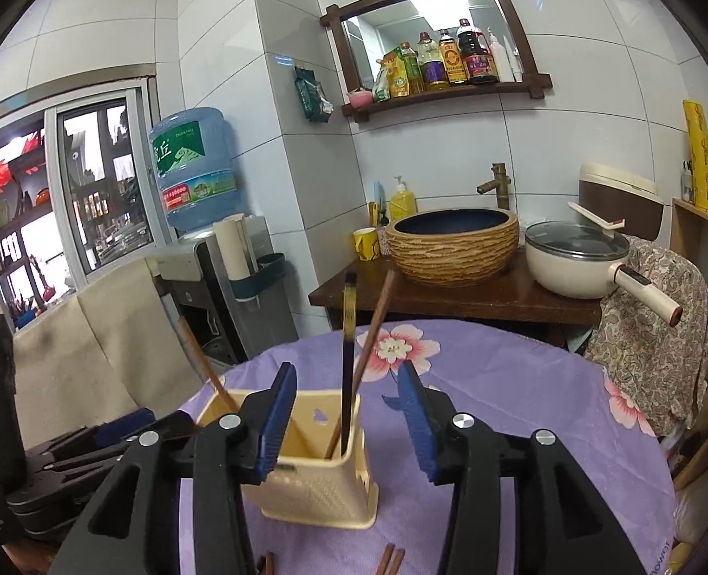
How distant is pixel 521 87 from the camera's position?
0.615 metres

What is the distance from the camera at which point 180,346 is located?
946mm

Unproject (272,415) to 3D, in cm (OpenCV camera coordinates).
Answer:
(-2.7, 4.3, 8.6)

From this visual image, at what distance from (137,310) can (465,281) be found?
105.3 centimetres

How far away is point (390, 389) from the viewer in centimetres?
41.9

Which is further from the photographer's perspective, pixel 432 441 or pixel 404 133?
pixel 404 133

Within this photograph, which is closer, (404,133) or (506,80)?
(506,80)

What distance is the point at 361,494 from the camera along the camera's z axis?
19.4cm

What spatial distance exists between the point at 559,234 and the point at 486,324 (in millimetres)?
288

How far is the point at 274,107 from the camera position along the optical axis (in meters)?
0.697

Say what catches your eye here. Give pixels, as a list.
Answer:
- dark chopstick [347, 367]

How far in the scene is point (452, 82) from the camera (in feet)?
2.330

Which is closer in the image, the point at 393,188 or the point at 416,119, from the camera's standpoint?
the point at 416,119

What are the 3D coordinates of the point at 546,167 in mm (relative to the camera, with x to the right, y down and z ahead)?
(654, -410, 747)

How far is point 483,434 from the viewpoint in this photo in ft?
0.237

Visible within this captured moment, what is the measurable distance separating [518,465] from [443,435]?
0.093ft

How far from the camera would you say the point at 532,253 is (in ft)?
1.826

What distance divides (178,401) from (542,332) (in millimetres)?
1261
